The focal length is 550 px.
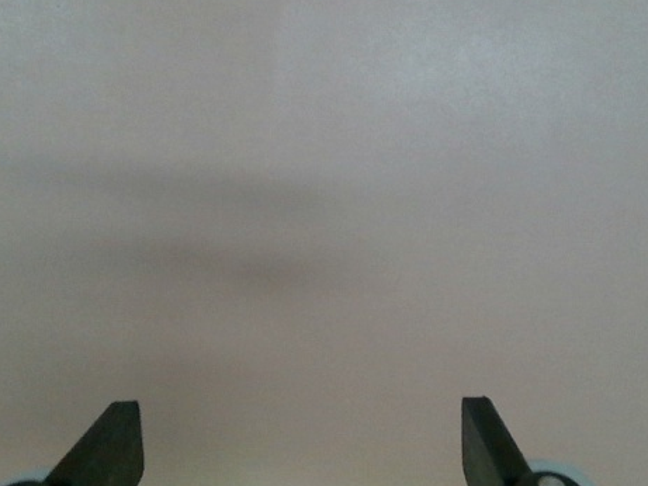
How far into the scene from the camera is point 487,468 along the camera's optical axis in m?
0.127

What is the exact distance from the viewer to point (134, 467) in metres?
0.153

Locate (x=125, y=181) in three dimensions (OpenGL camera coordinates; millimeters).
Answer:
(-230, 72, -633)

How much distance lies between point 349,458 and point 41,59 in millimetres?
598

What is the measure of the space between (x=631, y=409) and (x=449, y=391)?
0.219 meters

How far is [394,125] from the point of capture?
0.593 meters

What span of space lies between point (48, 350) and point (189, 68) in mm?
393

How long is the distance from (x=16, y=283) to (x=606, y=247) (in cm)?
70.0

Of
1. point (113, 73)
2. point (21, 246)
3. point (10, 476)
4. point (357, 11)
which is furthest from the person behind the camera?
point (10, 476)

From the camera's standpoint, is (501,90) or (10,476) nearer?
(501,90)

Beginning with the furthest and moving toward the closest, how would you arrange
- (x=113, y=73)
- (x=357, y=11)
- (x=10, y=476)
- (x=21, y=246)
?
(x=10, y=476), (x=21, y=246), (x=113, y=73), (x=357, y=11)

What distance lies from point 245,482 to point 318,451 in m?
0.106

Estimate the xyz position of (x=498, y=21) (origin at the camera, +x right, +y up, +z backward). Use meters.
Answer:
(0.185, 0.235, -0.557)

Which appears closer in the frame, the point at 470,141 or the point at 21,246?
the point at 470,141

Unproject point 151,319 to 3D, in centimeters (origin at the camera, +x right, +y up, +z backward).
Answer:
(-20.9, -9.2, -67.2)

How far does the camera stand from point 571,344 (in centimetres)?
63.6

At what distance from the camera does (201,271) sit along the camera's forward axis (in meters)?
0.652

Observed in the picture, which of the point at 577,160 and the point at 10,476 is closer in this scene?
the point at 577,160

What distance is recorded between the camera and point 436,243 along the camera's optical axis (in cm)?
62.1

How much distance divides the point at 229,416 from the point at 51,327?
0.246 m

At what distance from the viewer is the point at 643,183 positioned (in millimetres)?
585

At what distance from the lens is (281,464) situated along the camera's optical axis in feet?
2.314

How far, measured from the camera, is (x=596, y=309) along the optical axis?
2.046 feet
